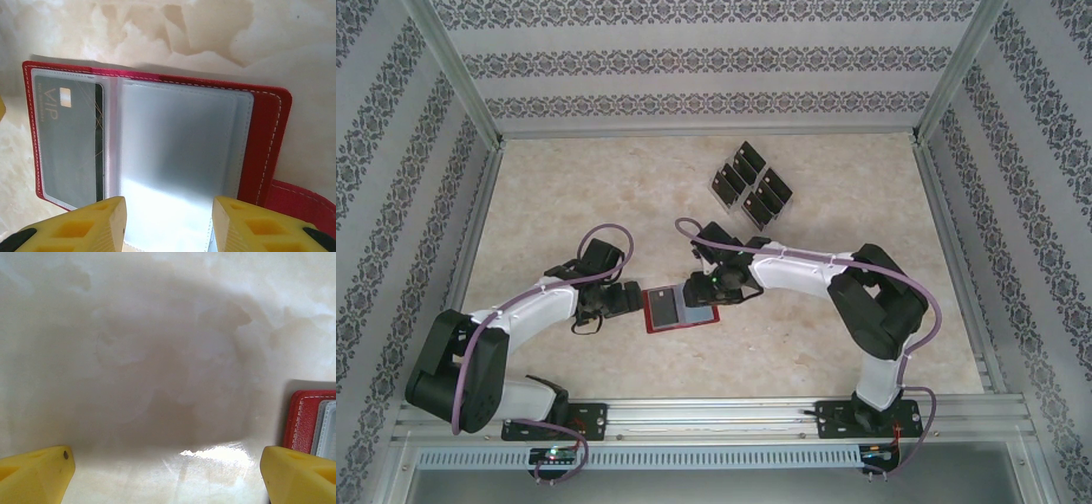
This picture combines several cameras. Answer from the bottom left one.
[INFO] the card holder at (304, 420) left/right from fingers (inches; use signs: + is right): 2.7
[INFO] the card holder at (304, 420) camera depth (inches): 4.0
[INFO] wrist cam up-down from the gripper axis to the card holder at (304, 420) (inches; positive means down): -0.4
